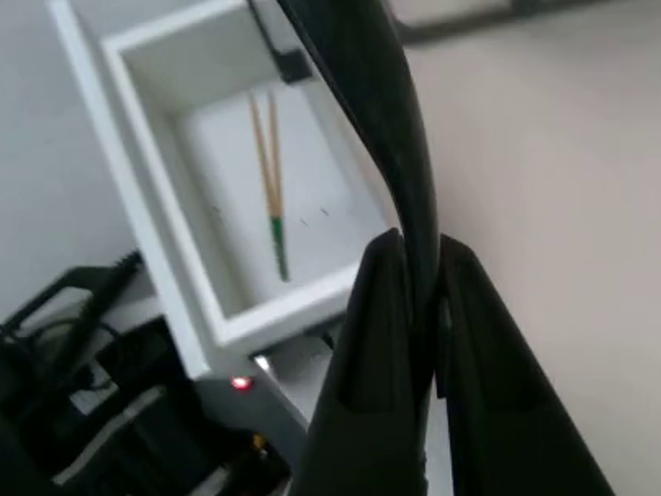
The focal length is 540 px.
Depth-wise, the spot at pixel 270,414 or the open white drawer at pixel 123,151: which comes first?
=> The open white drawer at pixel 123,151.
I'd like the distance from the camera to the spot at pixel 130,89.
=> 550 mm.
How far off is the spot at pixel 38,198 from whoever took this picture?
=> 1094 mm.
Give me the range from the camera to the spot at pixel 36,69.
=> 1149 mm.
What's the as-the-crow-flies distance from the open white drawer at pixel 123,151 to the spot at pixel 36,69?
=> 831 mm.
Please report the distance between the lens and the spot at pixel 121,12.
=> 1138 mm.
